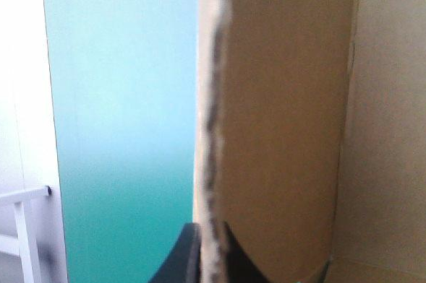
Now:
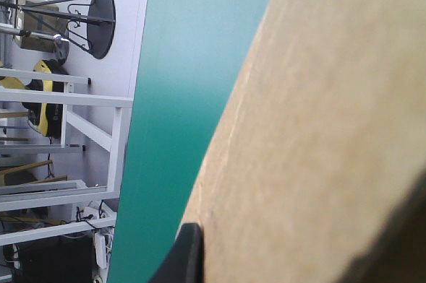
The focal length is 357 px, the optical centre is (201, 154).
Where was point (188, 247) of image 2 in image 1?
on the gripper
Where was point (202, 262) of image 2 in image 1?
on the gripper
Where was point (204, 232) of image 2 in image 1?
on the gripper
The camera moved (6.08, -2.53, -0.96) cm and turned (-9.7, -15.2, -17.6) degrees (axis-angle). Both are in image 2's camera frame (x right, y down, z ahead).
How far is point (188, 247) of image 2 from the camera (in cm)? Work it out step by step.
Match in image 1: it moves with the camera, so can't triangulate
Depth by eye ≈ 9.6 cm
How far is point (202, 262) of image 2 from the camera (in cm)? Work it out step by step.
Match in image 1: it moves with the camera, so can't triangulate
Depth by eye ≈ 9.7 cm
